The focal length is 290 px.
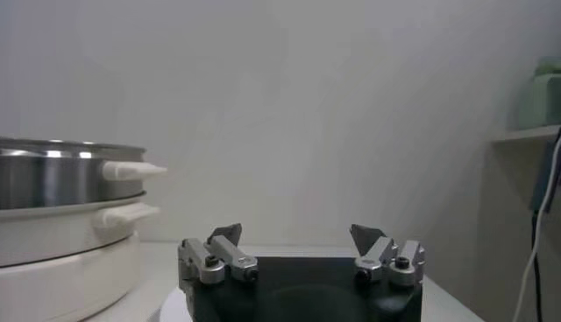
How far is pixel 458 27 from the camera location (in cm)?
71.4

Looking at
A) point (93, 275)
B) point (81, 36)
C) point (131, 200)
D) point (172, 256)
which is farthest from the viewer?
point (81, 36)

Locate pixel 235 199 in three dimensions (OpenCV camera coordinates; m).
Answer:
(-0.121, 0.094, 0.716)

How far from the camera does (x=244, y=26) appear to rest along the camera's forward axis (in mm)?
707

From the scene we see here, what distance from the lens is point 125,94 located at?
0.710 metres

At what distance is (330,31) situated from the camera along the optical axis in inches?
27.87

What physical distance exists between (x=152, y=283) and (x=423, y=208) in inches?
24.98

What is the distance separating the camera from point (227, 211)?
28.21 inches

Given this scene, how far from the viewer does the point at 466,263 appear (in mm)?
738

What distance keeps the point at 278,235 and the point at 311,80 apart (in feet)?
1.303

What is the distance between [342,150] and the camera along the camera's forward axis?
2.357ft

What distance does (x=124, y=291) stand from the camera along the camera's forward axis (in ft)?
1.341

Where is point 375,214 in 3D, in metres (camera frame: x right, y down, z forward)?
(0.233, 0.133, 0.726)

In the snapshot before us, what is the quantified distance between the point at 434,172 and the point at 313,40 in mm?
452

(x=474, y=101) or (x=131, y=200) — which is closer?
(x=131, y=200)

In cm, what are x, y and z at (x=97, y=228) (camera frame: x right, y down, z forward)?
(-23.5, 8.4, 35.9)

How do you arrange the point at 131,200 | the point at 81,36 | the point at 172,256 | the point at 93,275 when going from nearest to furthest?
the point at 93,275, the point at 131,200, the point at 172,256, the point at 81,36

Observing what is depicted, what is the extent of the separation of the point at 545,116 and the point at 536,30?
241 mm

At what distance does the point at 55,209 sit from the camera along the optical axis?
0.313 m

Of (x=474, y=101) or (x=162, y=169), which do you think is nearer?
(x=162, y=169)

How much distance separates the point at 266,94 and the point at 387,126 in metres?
0.311

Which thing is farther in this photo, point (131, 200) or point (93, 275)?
point (131, 200)

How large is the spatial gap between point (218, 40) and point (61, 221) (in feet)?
1.778
